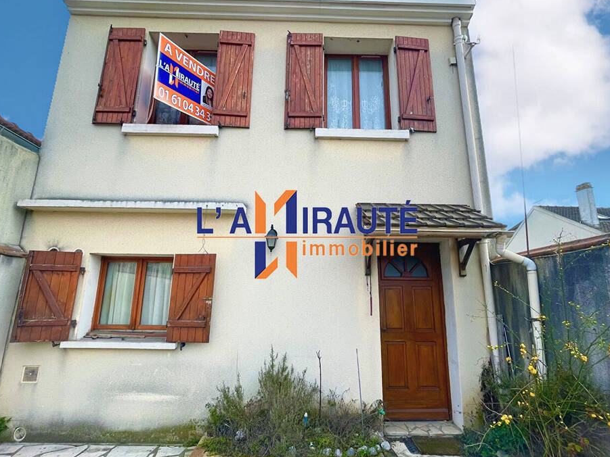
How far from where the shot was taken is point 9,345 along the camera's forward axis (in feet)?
13.4

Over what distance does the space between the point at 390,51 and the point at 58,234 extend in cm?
632

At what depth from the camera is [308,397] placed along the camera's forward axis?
3.74m

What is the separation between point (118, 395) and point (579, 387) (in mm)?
5453

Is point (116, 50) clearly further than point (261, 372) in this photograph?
Yes

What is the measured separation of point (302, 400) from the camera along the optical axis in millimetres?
3628

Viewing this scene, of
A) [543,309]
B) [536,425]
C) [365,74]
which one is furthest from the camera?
[365,74]

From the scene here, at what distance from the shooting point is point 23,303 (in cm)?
401

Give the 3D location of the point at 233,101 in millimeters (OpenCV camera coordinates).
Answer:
(-1186, -2122, 4805)

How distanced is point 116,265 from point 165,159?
6.07ft

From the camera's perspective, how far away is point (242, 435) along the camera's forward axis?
3.34 m

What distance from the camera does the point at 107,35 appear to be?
16.9ft

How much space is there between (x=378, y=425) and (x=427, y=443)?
66 centimetres

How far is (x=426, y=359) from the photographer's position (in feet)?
14.4

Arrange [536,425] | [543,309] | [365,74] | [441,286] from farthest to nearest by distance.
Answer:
[365,74]
[441,286]
[543,309]
[536,425]

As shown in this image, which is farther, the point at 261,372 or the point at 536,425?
the point at 261,372

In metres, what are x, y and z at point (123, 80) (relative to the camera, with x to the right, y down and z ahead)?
(-3.03, -2.47, 4.87)

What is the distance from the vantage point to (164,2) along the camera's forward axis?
5.07 meters

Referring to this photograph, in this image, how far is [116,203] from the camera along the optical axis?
4232mm

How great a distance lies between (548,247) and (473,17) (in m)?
4.39

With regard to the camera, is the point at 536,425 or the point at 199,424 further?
the point at 199,424

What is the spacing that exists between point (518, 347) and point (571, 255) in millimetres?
1566

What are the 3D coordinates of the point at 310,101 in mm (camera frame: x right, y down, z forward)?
(99, -2135, 4804)
